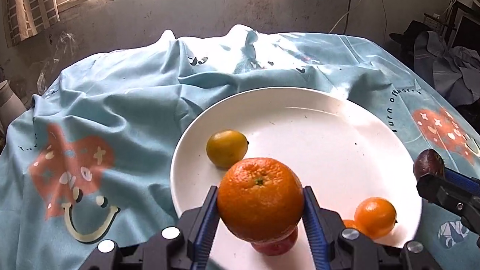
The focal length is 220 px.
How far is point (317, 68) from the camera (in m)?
0.36
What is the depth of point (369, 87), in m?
0.34
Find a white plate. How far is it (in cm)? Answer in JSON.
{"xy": [332, 135], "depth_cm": 27.7}
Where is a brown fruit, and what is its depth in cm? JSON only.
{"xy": [428, 162], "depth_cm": 13.1}
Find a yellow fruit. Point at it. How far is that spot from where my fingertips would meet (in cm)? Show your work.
Where the fingertips would meet: at (259, 192), depth ~ 13.1 cm
Yellow fruit: at (226, 148), depth ~ 21.2 cm
Forward = object depth - fingertip depth = 21.2 - 13.1 = 8.1 cm
Right of the fingertips ~ -3.2 cm
Down from the fingertips ~ -2.0 cm
Total distance = sqrt(forward**2 + right**2 + down**2) = sqrt(8.1**2 + (-3.2)**2 + (-2.0)**2) = 8.9 cm
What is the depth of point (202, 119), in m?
0.25
